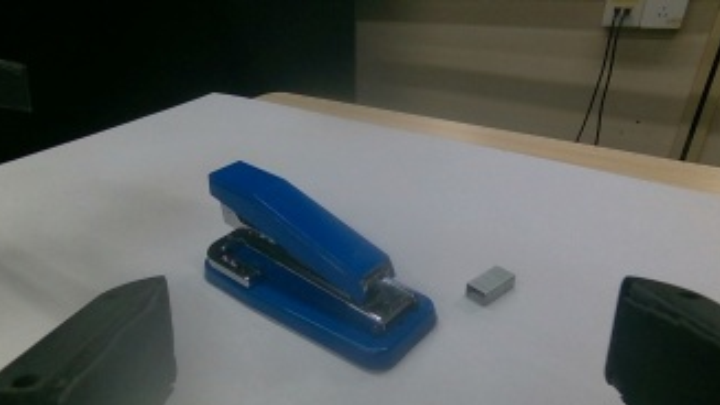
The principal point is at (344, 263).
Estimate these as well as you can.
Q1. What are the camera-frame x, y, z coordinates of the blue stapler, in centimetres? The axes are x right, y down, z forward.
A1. (-2.4, 0.1, 23.9)

